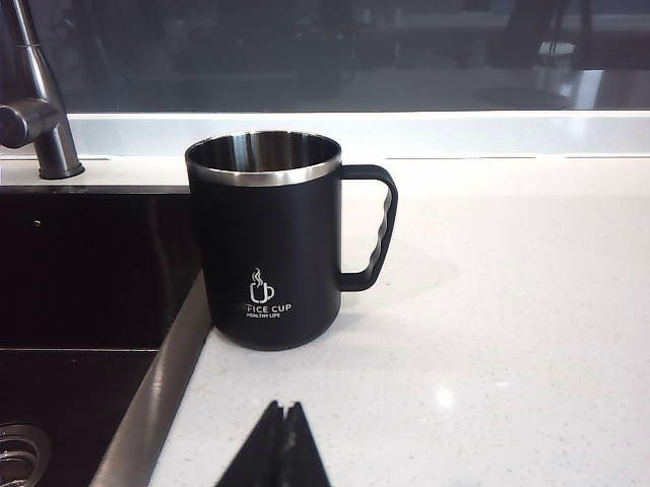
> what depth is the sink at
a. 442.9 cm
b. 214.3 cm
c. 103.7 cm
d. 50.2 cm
d
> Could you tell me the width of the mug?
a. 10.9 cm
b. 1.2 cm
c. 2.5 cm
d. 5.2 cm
a
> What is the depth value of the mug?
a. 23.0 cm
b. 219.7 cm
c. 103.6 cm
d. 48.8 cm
a
